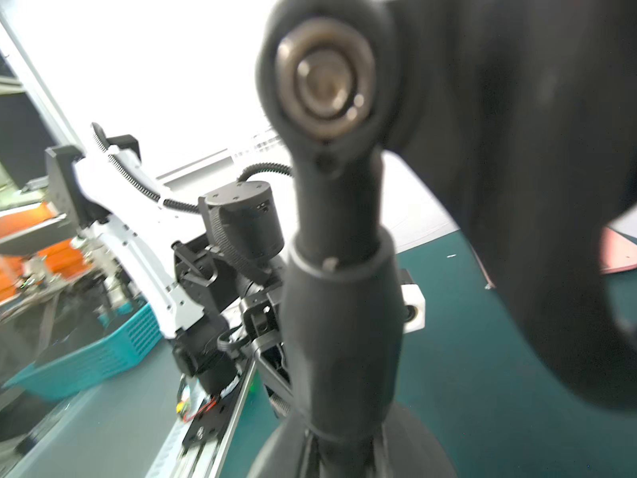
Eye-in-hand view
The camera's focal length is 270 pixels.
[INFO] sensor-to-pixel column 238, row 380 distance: 521 mm.
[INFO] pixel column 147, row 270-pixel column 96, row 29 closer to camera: Pixel column 147, row 270.
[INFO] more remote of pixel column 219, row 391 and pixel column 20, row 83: Pixel column 20, row 83.
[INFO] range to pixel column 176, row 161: 722 mm.
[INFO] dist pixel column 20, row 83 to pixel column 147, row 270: 618 mm.
